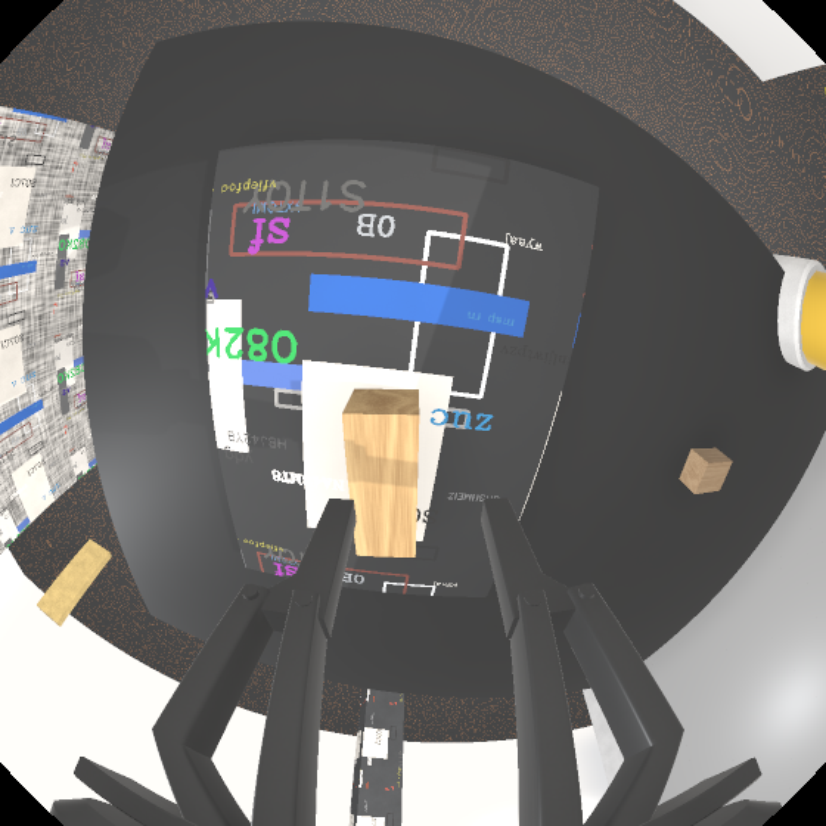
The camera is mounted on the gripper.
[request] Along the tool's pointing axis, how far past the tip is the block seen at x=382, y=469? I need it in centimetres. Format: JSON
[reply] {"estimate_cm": 2}
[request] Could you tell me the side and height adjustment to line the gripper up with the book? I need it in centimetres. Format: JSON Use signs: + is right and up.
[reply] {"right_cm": -1, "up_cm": 6}
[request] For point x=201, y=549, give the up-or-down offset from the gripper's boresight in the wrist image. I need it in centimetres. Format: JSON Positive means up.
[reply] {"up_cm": -10}
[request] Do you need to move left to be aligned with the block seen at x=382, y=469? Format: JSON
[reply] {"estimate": true}
